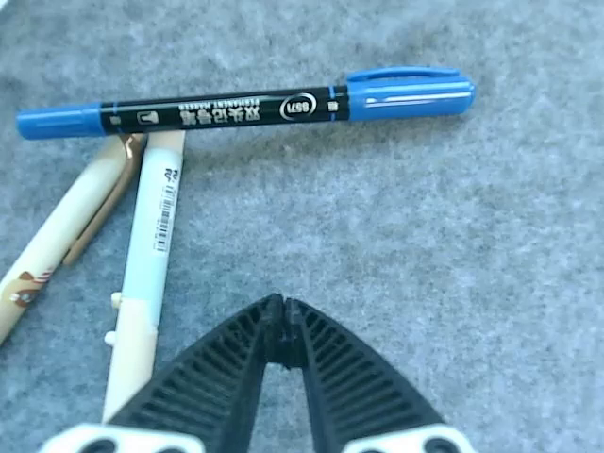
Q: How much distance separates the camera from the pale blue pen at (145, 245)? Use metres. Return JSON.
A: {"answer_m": 0.134}
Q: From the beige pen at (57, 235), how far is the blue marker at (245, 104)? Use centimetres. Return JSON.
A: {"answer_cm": 7.6}
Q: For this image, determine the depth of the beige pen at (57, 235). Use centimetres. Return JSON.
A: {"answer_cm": 14.0}
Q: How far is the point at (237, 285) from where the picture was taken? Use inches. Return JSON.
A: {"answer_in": 5.5}
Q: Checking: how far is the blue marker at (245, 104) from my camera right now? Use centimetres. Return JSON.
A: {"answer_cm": 12.9}
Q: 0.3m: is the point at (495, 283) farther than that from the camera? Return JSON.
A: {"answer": false}
